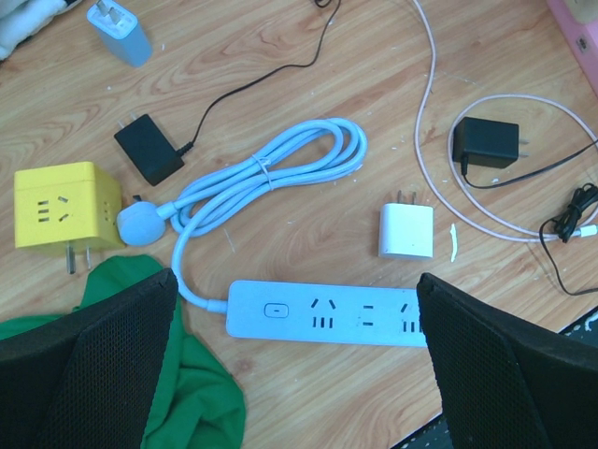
Operator: Would the plug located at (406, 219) be on the left or right hand side of a person facing the camera head-on?
Robot: left
Operator: From the camera's viewpoint, would 'go right of the black adapter located at (153, 154)' be a good hint for finding the plug?
Robot: yes
